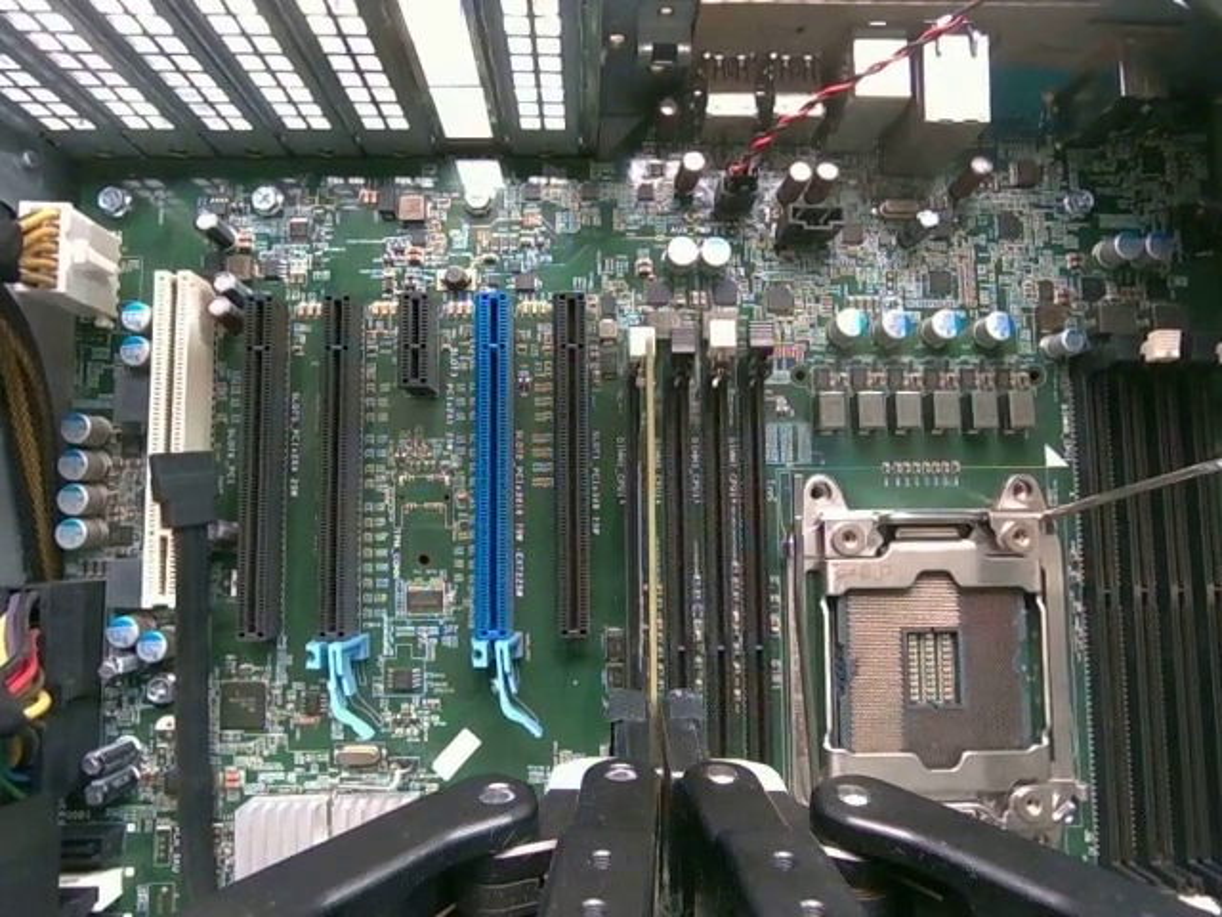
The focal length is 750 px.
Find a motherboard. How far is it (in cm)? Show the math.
Location: (575, 438)
Edges: (79, 549), (1074, 495)
Size in pixels = √((1074 - 79)² + (549 - 495)²) = 996 px
Real size ≈ 26.8 cm
Distance from the camera = focal length × real size / size in pixels = 750 × 26.8 / 996 = 20.2 cm
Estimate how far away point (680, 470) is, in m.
0.202
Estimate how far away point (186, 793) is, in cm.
18.9
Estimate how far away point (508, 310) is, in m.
0.199
